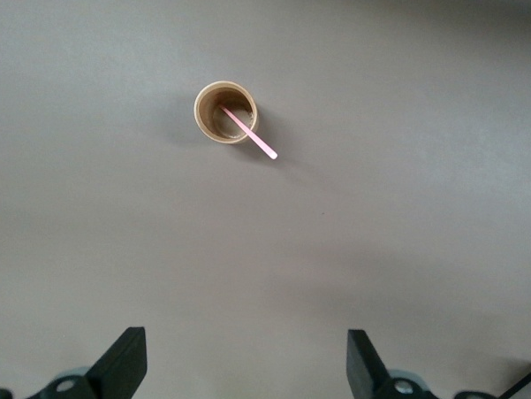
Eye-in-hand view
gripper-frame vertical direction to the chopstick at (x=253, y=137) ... up
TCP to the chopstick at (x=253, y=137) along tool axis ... 27.6 centimetres
